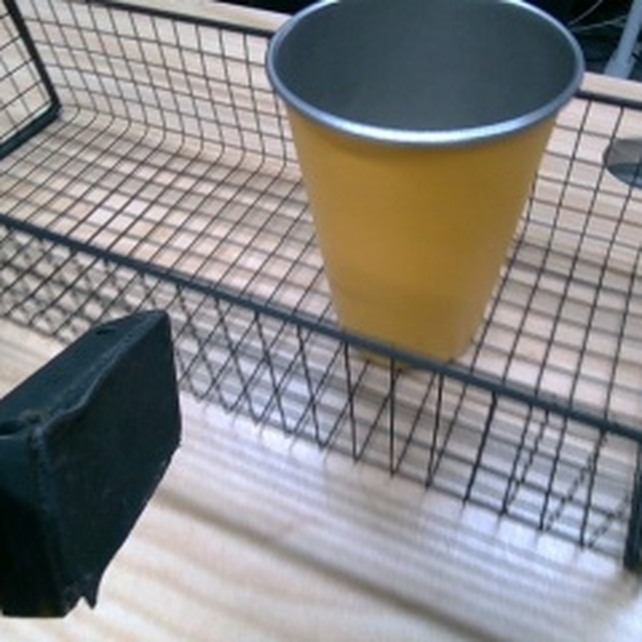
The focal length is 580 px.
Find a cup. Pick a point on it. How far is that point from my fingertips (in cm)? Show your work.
Where the fingertips would meet: at (419, 354), depth ≈ 11.2 cm
Cup: at (423, 86), depth ≈ 20.4 cm
Forward = object depth − fingertip depth = 20.4 − 11.2 = 9.2 cm
Right of the fingertips ≈ 0.9 cm
Down from the fingertips ≈ -8.9 cm
Distance = √(forward² + right² + down²) = √(9.2² + 0.9² + (-8.9)²) = 12.8 cm
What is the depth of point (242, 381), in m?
0.225
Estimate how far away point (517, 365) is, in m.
0.230
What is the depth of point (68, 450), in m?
0.062
